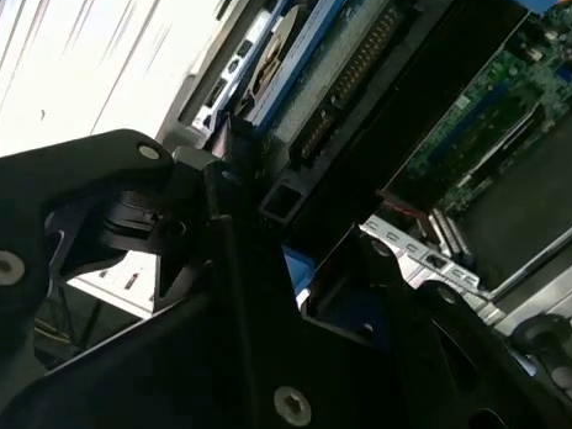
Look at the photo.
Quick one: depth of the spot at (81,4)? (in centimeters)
That's 47.9 cm.

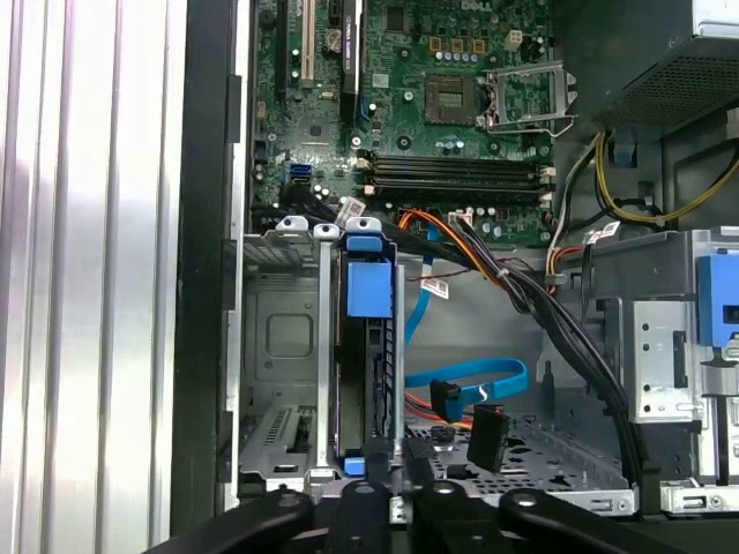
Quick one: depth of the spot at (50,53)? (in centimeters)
That's 36.8 cm.

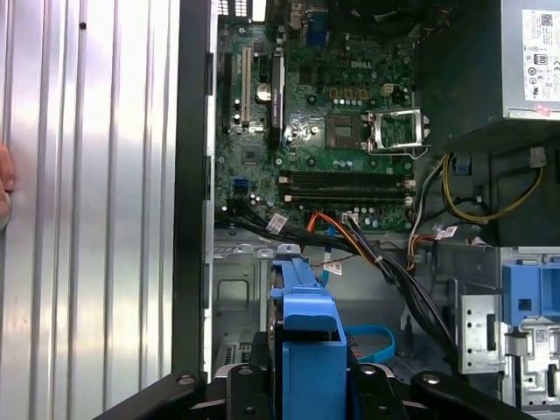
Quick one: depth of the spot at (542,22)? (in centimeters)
That's 28.7 cm.

